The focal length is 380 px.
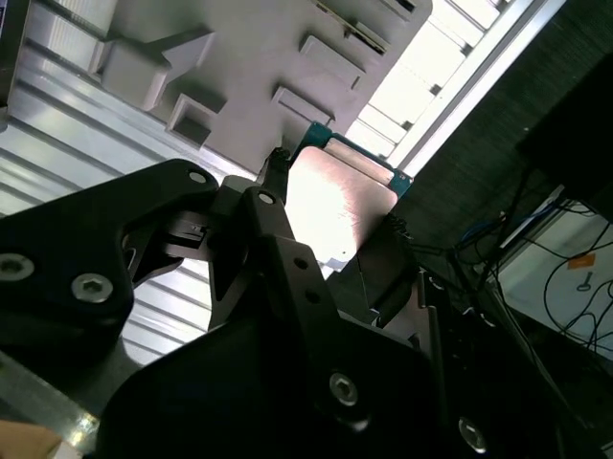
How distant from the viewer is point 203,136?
1.121 ft

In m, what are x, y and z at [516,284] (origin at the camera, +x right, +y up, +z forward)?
(0.759, -0.204, 1.352)

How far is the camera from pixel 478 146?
1.221m

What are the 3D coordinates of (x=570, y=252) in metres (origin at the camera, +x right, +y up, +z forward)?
(0.895, -0.085, 1.268)

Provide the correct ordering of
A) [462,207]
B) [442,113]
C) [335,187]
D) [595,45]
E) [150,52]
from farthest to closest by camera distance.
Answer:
1. [462,207]
2. [595,45]
3. [442,113]
4. [150,52]
5. [335,187]

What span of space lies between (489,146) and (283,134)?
1.073 metres

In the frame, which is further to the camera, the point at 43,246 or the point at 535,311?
the point at 535,311

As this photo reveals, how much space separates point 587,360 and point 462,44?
182.3 centimetres

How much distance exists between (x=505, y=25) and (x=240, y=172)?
0.882 ft

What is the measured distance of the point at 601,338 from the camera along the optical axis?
59.06 inches

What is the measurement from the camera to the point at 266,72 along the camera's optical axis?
32.9 centimetres

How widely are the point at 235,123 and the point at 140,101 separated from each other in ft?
0.497

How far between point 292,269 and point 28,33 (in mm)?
374

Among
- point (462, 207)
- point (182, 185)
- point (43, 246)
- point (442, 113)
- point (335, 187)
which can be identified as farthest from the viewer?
point (462, 207)

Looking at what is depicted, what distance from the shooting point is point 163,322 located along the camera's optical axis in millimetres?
501

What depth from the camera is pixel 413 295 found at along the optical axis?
0.374 feet

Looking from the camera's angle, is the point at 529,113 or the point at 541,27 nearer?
the point at 541,27

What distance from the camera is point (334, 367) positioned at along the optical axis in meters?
0.065

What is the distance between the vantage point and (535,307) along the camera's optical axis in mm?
1414

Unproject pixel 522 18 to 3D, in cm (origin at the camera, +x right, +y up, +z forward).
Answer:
(18.0, 17.3, 31.1)

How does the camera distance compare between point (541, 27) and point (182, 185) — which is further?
point (541, 27)

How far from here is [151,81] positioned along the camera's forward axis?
202mm

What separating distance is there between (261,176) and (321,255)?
0.143 ft
